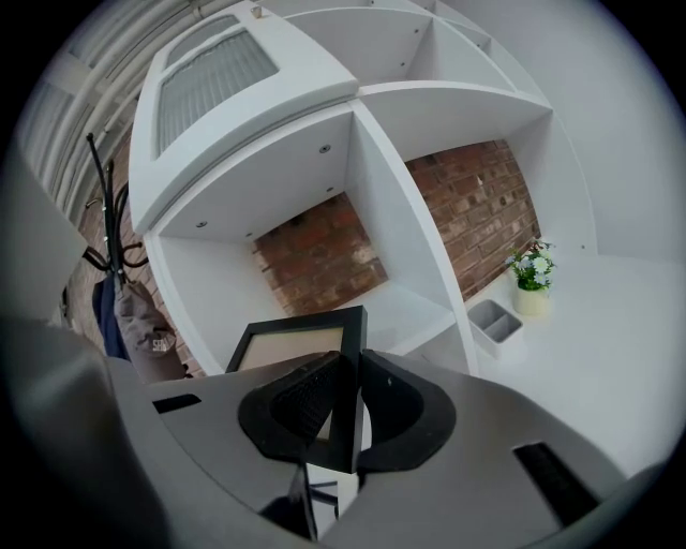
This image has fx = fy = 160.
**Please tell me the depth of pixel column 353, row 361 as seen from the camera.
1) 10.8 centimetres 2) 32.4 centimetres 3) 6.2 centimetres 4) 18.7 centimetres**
1) 10.8 centimetres

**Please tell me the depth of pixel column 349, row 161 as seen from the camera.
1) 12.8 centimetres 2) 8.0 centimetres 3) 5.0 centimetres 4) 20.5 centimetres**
4) 20.5 centimetres

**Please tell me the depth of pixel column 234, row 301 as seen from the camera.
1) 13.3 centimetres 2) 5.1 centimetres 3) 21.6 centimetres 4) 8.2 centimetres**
3) 21.6 centimetres

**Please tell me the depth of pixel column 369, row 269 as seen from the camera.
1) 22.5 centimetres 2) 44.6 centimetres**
2) 44.6 centimetres

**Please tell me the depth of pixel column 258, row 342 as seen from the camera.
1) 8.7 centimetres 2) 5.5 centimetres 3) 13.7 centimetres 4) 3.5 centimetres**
3) 13.7 centimetres

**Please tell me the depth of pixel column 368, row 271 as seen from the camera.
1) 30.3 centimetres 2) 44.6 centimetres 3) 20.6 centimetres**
2) 44.6 centimetres

